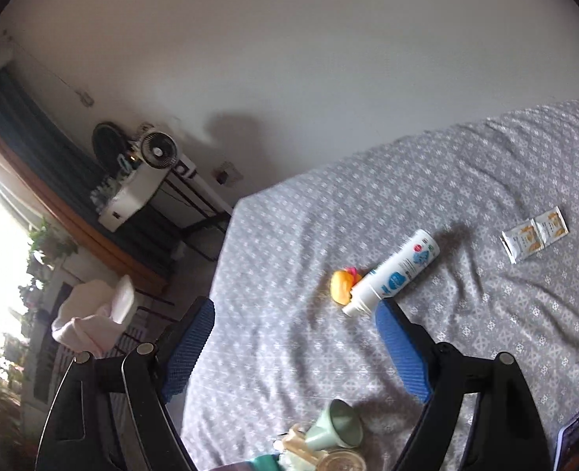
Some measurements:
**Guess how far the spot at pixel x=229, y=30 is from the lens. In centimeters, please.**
66.3

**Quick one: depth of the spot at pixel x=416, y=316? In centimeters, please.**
24.2

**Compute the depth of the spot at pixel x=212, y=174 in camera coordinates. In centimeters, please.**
122.9

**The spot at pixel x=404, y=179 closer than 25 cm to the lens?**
Nope

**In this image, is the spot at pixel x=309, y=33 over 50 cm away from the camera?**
Yep

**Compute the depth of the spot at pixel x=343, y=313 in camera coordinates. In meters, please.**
0.295

